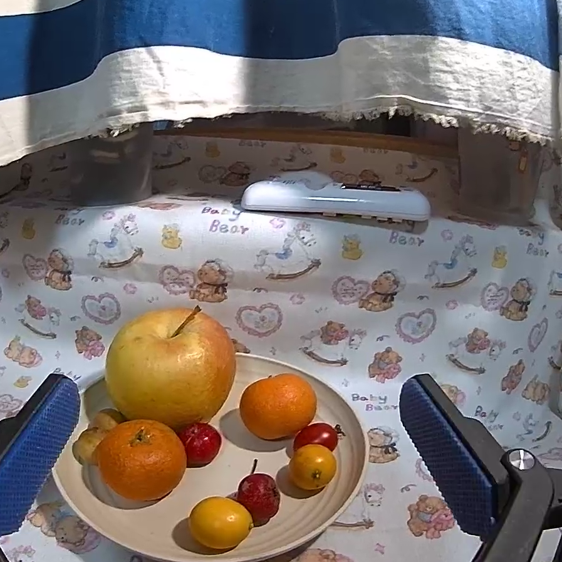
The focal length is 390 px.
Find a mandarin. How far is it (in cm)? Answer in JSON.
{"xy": [277, 406], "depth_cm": 22.4}
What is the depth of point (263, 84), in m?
0.288
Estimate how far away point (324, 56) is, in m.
0.278
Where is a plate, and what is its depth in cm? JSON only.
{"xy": [155, 527], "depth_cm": 16.7}
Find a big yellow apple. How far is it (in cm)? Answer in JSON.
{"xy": [170, 378], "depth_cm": 21.3}
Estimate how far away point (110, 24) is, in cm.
19.4
